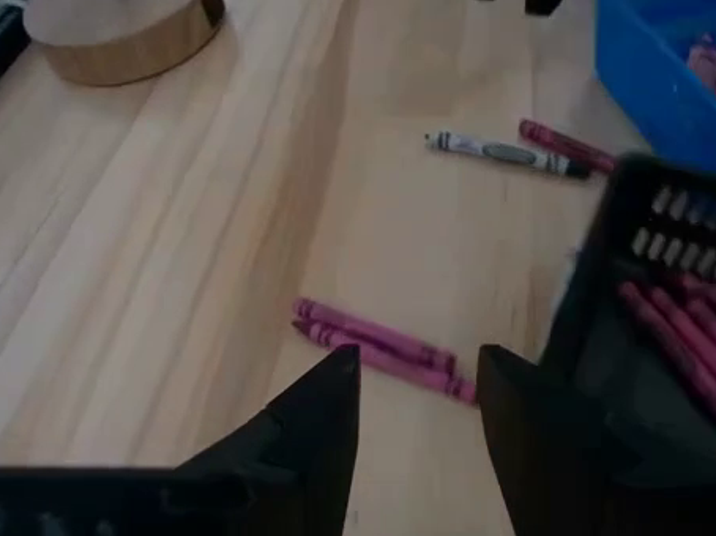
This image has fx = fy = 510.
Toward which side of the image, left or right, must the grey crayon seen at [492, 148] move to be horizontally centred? left
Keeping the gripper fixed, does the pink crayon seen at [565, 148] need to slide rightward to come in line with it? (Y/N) N
